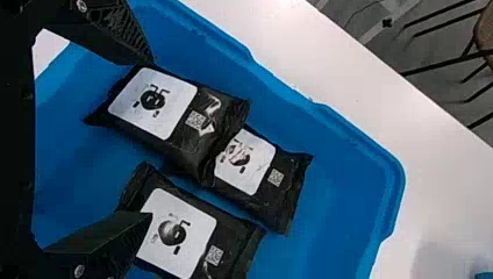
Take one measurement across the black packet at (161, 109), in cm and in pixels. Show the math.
Actual span: about 12.1 cm
Endpoints: (114, 85), (226, 143)
Apparent span = sqrt((226 - 114)^2 + (143 - 85)^2) = 126 px
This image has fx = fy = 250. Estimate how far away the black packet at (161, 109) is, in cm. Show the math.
Depth = focal length * actual span / apparent span = 250 * 12.1 / 126 = 24.0 cm
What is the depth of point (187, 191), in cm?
25.3
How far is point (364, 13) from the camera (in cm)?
152.0
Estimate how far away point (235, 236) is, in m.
0.24
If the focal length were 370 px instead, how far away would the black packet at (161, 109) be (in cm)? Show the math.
Depth = focal length * actual span / apparent span = 370 * 12.1 / 126 = 35.5 cm
